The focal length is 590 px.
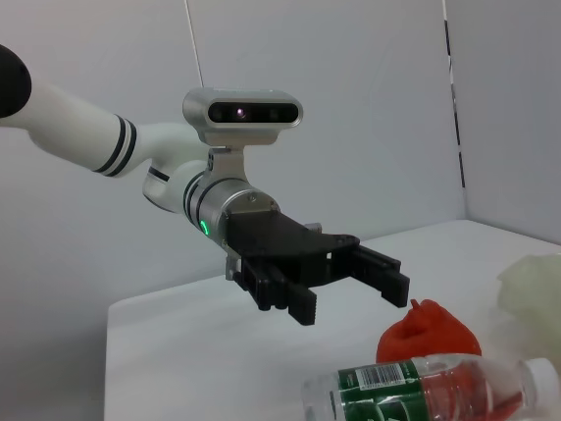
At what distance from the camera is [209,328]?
715 mm

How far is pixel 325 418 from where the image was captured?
16.33 inches

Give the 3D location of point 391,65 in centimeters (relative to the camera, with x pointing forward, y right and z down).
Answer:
(93.5, 17.5, -22.8)

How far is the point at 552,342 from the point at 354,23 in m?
0.588

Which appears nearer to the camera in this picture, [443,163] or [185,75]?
[185,75]

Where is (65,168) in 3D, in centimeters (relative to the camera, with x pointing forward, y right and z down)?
(83.4, -30.2, -5.9)

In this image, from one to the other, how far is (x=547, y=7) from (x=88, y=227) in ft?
2.203

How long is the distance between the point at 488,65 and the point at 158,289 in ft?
1.933

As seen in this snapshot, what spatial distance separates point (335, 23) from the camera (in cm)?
90.0

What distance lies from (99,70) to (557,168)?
62.9 cm

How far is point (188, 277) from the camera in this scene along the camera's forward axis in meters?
0.919

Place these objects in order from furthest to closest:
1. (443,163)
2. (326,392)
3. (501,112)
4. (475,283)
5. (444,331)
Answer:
(443,163) > (501,112) > (475,283) > (444,331) > (326,392)

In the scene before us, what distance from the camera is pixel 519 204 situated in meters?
0.872

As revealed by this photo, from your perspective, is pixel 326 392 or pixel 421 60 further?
pixel 421 60

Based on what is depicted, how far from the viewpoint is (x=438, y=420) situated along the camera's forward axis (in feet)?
1.301

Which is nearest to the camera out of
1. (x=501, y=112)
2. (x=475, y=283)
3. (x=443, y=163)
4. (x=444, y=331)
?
(x=444, y=331)

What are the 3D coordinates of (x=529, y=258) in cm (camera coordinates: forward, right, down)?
(58.4, 24.1, 4.7)

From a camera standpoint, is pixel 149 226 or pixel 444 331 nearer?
pixel 444 331

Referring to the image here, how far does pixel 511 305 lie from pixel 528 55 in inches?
15.18

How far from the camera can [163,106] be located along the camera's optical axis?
0.864 meters

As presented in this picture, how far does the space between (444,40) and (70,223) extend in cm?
63.8

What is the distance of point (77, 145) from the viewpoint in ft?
1.723

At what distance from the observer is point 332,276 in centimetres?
41.8
